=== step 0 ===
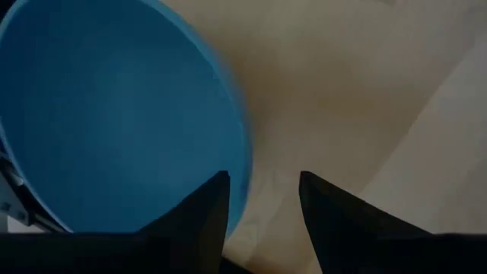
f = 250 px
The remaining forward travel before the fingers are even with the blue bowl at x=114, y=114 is seven centimetres.
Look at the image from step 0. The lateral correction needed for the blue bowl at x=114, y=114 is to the left.
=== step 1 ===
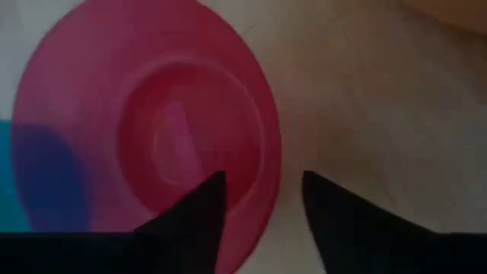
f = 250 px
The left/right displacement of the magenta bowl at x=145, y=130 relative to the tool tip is seven centimetres to the left.
